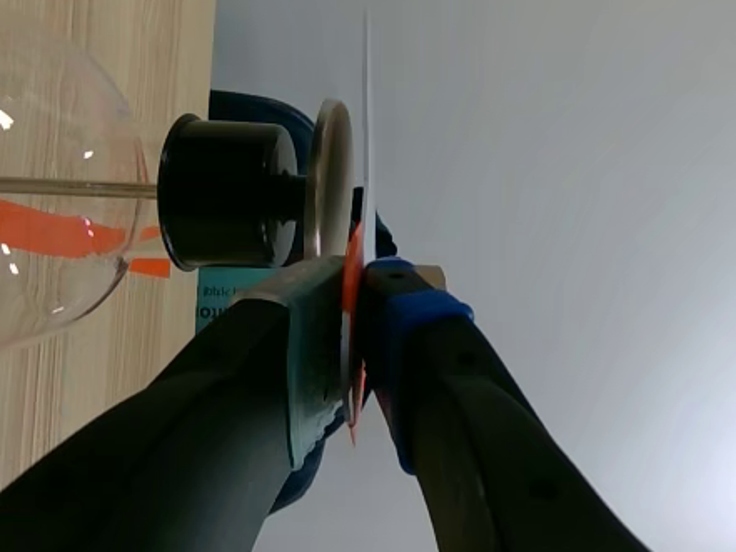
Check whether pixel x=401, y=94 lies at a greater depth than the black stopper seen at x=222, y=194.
yes
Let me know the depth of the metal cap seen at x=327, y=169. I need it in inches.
5.9 inches
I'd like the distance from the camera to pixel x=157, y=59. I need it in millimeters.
430 millimeters
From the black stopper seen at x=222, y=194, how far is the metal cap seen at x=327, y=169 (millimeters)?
25 millimeters
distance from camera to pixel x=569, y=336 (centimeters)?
124.4 centimeters
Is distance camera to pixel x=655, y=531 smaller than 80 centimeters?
no
